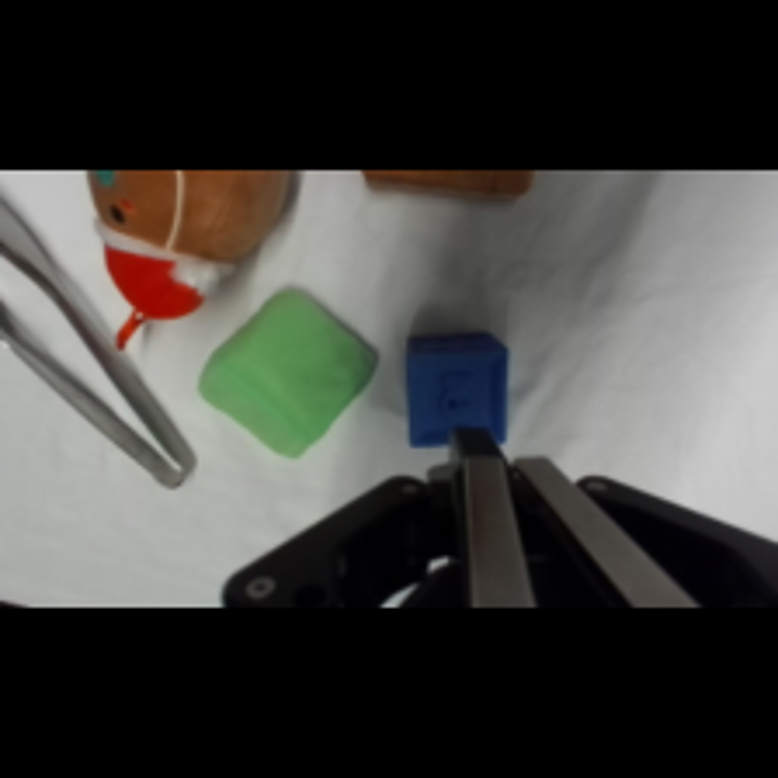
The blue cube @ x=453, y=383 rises 5.3 cm from the table.
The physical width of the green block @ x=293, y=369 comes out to 7.4 cm.
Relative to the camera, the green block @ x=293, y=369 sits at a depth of 24.7 cm.
